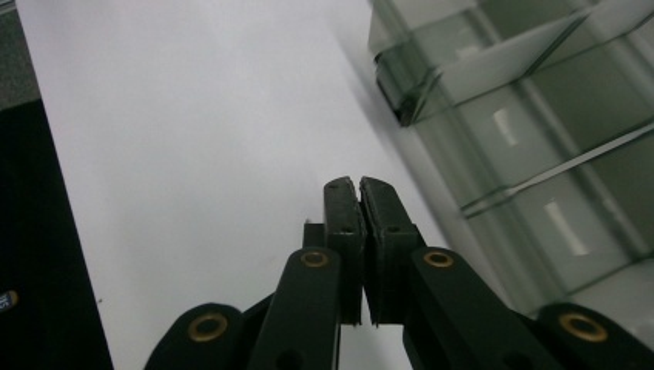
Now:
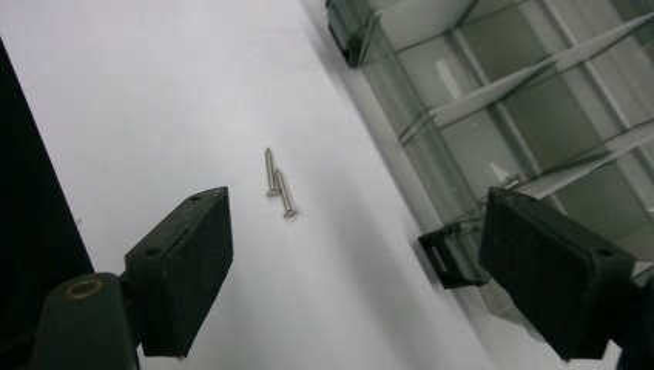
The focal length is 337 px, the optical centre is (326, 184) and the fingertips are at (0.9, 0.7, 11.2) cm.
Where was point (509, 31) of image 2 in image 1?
[592, 77]
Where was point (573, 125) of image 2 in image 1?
out of view
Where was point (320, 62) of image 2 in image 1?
[366, 120]
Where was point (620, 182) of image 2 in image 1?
out of view
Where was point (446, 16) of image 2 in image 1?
[515, 65]
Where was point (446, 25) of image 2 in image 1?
[514, 74]
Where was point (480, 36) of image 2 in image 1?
[555, 84]
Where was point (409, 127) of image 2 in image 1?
[476, 201]
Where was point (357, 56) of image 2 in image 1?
[410, 115]
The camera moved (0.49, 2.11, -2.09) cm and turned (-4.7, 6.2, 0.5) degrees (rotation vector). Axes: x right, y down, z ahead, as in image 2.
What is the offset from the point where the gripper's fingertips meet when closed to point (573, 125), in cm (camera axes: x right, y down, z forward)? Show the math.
Match in image 1: out of view, so can't triangulate
Estimated depth: about 14.6 cm
Right of the camera = (x - centre x) * depth / focal length = (573 - 326) * 14.6 / 337 = 10.7 cm
Down from the camera = (y - centre y) * depth / focal length = (125 - 184) * 14.6 / 337 = -2.6 cm
From the fingertips = (right, down, depth) - fingertips = (10.7, -2.6, 14.6) - (0.9, 0.7, 11.2) = (9.8, -3.3, 3.4) cm
Between the fingers? no
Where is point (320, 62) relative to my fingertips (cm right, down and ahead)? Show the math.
Match in image 1: (366, 120)
Lens distortion: small
Without the rotation = (366, 120) rotated by (4.7, -6.2, -0.5) degrees = (329, 91)
Parallax in y = 91 - 62 = 29 px
Pixels from centre = 91 - 184 = -93 px
Depth = (focal length * move down - pixels from centre * move ahead) / parallax = (337 * 2.11 - (-93) * (-2.09)) / 29 = (711.07 - 194.37) / 29 = 516.7 / 29 = 17.8 cm
Right of the camera = (x - centre x) * depth / focal length = (320 - 326) * 17.8 / 337 = -0.3 cm
Down from the camera = (y - centre y) * depth / focal length = (62 - 184) * 17.8 / 337 = -6.4 cm
From the fingertips = (right, down, depth) - fingertips = (-0.3, -6.4, 17.8) - (0.9, 0.7, 11.2) = (-1.2, -7.1, 6.6) cm
Between the fingers? no
